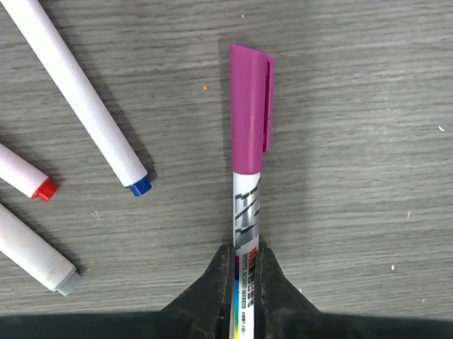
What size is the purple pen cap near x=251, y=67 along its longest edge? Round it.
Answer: Approximately 4cm
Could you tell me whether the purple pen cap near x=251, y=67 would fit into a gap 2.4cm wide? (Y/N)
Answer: Y
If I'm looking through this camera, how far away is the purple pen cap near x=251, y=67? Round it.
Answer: Approximately 10cm
